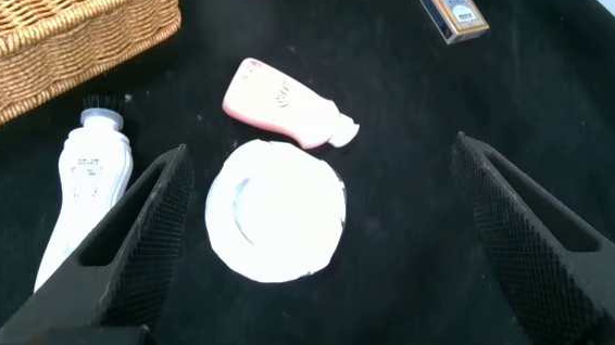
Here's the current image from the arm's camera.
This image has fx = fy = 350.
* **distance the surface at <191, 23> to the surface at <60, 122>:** 14.1 centimetres
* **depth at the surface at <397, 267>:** 29.9 centimetres
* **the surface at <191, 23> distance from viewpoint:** 31.2 centimetres
